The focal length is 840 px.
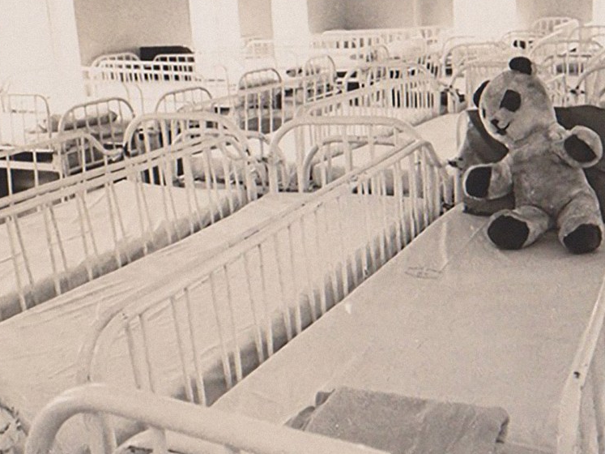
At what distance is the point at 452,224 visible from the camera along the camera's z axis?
2995 mm

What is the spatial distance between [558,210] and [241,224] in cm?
112

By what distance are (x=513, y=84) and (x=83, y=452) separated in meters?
1.87

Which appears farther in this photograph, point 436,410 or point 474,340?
point 474,340

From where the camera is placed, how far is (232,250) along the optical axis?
2.02 meters

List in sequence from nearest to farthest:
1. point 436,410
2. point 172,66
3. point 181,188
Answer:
point 436,410 < point 181,188 < point 172,66

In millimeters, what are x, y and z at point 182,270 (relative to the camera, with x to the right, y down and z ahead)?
(-265, 95, 1870)

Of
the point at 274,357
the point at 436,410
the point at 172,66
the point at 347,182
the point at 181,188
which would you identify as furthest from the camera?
the point at 172,66

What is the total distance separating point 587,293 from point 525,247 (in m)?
0.41

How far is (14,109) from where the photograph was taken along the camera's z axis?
20.1 feet

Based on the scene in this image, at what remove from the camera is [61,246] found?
2.74 meters

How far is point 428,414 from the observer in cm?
161

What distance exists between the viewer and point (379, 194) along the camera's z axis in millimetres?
3041

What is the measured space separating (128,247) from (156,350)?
35.3 inches

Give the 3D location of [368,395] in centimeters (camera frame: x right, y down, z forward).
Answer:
(13, 33, 170)

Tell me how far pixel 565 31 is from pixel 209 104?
4.81m

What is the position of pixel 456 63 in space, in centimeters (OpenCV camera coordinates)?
(126, -134, 687)

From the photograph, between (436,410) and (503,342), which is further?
(503,342)

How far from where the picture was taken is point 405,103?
18.1ft

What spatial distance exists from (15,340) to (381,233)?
4.17 ft

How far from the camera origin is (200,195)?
348 centimetres

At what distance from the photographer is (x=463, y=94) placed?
656 centimetres

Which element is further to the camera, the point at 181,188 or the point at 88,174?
the point at 181,188
